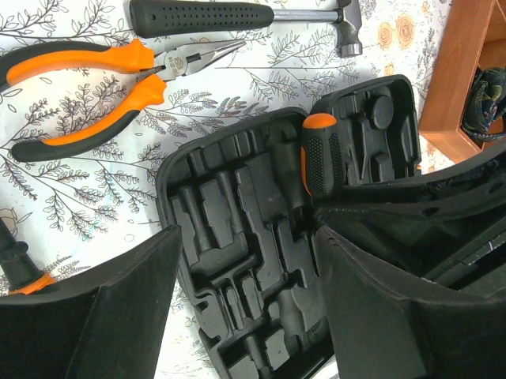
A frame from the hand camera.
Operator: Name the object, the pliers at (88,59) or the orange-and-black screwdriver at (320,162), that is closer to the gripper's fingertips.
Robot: orange-and-black screwdriver
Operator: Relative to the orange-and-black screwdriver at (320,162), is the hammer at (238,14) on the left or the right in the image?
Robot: left
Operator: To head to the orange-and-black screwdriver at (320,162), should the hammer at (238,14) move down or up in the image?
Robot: down
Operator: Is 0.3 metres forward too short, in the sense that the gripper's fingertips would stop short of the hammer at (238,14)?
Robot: No
